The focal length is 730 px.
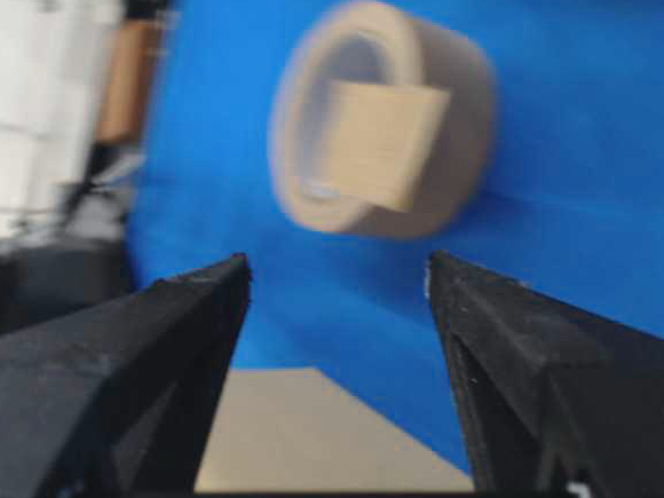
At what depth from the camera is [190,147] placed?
575 mm

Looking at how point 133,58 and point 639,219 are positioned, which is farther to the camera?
point 133,58

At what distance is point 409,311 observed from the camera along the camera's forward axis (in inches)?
13.68

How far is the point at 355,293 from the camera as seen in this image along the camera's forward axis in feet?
1.26

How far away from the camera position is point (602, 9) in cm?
27.8

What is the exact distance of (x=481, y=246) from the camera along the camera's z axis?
0.32 m

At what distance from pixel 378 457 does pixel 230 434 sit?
6.1cm

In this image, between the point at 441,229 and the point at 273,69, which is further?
the point at 273,69

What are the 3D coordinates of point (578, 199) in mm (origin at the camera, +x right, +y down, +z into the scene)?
(94, -19, 277)

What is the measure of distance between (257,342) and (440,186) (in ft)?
0.66

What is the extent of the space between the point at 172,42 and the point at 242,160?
0.19m

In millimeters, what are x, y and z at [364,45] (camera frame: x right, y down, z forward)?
(15, -93, 334)

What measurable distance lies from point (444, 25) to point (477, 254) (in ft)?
0.38

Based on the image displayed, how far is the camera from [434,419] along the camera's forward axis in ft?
1.06

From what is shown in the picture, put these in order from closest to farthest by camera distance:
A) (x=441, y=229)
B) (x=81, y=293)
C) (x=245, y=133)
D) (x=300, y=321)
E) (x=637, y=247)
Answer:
(x=637, y=247), (x=441, y=229), (x=300, y=321), (x=245, y=133), (x=81, y=293)

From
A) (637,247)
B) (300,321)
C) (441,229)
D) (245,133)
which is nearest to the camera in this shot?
(637,247)

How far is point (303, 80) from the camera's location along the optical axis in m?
0.36

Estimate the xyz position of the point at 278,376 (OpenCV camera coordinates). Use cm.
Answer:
(-2.7, 6.4, 37.0)

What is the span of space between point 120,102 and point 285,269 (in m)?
0.32

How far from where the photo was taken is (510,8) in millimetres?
319

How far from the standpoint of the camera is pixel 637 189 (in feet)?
0.85

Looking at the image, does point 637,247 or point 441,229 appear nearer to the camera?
point 637,247

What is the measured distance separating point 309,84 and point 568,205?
142 millimetres
